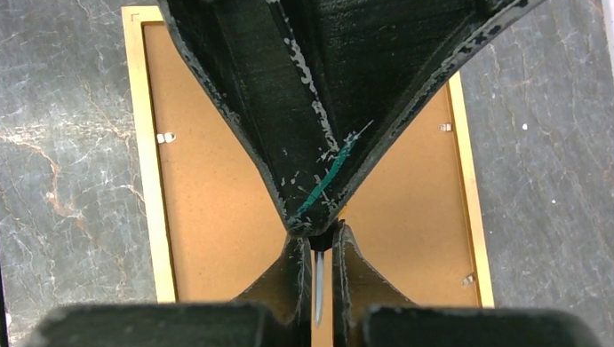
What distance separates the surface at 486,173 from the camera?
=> 43.5 cm
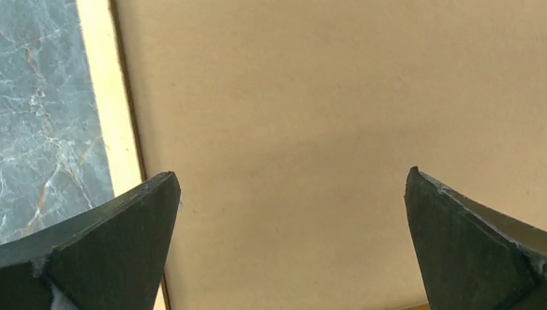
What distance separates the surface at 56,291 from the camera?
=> 7.8 cm
